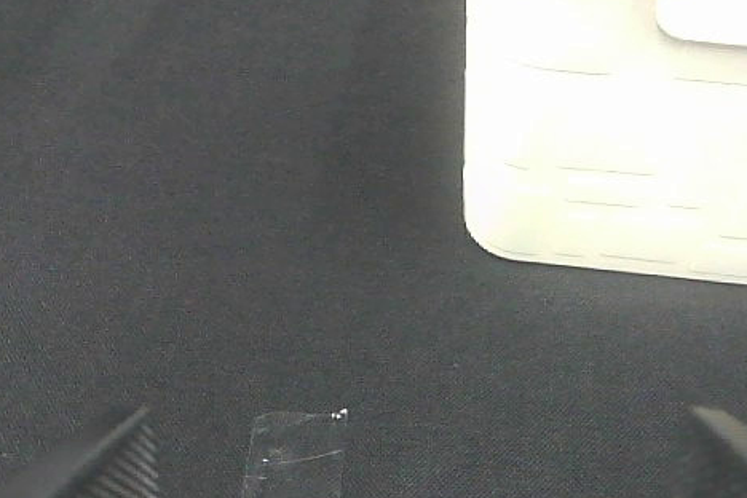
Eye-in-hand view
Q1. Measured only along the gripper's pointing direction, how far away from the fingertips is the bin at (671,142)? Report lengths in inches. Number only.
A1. 9.3

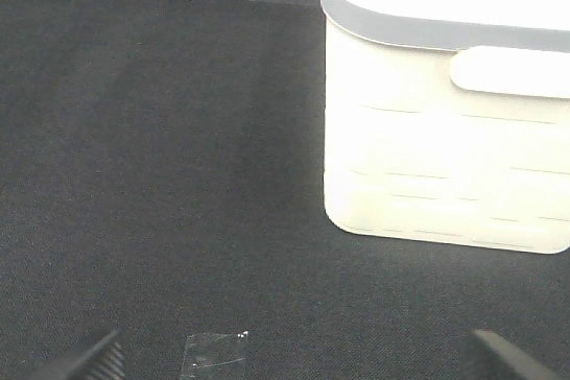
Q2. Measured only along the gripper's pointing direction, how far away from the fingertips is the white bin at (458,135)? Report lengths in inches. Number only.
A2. 8.9

